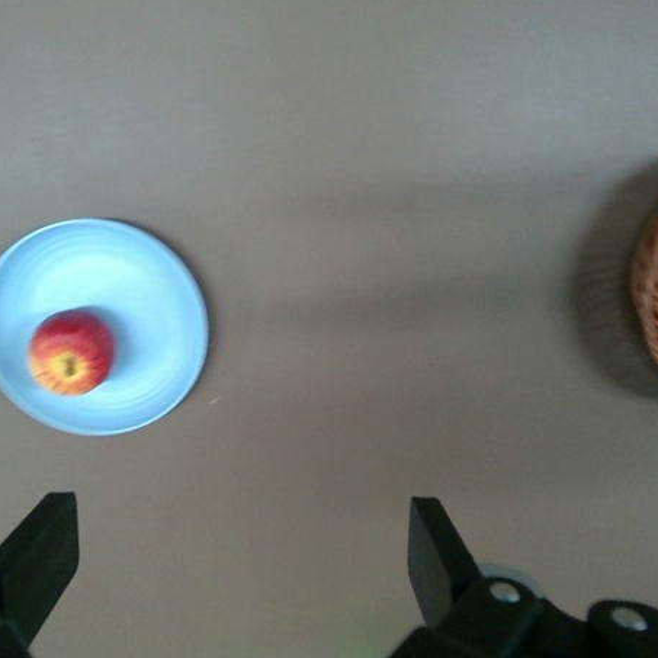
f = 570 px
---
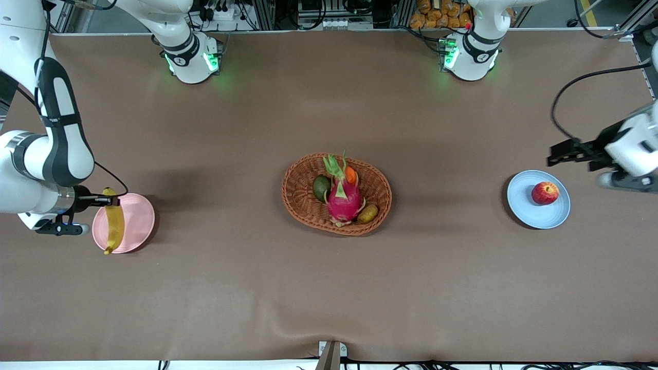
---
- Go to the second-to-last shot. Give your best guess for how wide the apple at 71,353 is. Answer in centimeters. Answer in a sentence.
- For the apple at 71,353, the width is 6.7 centimeters.
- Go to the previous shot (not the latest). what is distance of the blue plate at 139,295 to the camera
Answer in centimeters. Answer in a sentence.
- The distance from the camera to the blue plate at 139,295 comes out to 50.9 centimeters.
